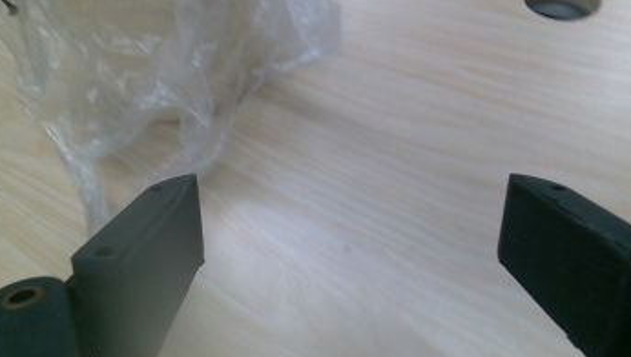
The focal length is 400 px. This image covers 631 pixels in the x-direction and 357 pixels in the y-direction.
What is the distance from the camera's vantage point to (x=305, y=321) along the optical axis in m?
0.19

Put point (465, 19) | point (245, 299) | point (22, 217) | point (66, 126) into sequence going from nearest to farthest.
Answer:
point (245, 299) → point (66, 126) → point (22, 217) → point (465, 19)

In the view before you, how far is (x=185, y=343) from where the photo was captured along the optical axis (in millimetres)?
190

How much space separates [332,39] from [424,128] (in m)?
0.10

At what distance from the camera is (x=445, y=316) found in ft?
0.59

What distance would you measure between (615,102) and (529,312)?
14.0cm

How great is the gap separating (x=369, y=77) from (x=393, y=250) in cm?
12.2

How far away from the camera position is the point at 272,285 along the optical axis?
0.20 m

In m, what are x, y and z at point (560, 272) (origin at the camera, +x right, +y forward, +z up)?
(0.048, 0.077, -0.018)

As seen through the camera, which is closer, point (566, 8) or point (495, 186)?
point (495, 186)

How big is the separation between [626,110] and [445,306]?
0.522 feet

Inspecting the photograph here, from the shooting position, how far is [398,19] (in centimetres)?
28.9

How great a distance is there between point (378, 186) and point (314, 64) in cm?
10.8

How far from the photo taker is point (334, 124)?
247mm

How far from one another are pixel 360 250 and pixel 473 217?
0.06 meters

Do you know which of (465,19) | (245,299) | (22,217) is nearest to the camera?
(245,299)

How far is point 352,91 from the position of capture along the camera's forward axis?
258mm

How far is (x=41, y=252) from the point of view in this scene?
22.7 cm

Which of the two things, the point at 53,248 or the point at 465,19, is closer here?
the point at 53,248

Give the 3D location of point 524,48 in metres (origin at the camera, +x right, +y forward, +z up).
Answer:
(0.138, 0.258, 0.086)

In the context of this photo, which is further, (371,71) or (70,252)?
(371,71)

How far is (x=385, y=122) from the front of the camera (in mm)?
242

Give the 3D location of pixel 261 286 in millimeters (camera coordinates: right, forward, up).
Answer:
(-27, 199, -54)
